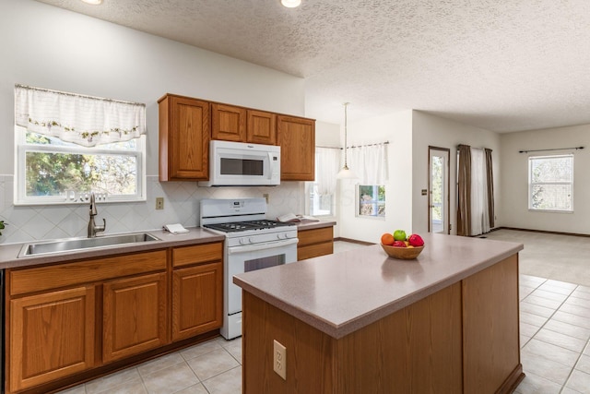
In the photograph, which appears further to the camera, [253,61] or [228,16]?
[253,61]

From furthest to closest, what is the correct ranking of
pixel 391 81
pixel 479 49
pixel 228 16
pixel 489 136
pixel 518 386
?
1. pixel 489 136
2. pixel 391 81
3. pixel 479 49
4. pixel 228 16
5. pixel 518 386

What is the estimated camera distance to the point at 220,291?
8.87ft

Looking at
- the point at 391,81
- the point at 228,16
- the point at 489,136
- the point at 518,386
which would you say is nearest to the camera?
the point at 518,386

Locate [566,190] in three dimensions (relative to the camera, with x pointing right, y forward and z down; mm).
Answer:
(6769, 7625, -161)

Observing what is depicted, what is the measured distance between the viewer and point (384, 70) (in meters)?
3.91

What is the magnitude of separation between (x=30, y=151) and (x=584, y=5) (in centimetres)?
463

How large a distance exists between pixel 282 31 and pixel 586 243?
794 centimetres

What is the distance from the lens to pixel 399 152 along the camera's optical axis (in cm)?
601

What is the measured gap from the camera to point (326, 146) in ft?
22.7

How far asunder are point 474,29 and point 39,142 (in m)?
3.95

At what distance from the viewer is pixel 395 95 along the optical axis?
494 cm

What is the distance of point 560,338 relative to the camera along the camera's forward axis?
2.75 m

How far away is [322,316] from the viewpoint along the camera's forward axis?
1004mm

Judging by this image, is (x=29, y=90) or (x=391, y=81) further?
(x=391, y=81)

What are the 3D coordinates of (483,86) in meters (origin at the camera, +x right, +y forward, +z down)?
(2.79, 4.52, -1.64)

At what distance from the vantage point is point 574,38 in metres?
3.07

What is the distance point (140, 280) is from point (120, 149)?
1.29 m

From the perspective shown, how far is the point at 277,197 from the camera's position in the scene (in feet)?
12.6

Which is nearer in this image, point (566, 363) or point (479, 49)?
point (566, 363)

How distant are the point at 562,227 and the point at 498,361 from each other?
7969mm

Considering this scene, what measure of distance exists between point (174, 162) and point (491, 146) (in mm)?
8591

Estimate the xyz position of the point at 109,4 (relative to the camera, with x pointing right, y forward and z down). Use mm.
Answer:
(-1503, 2475, -1559)
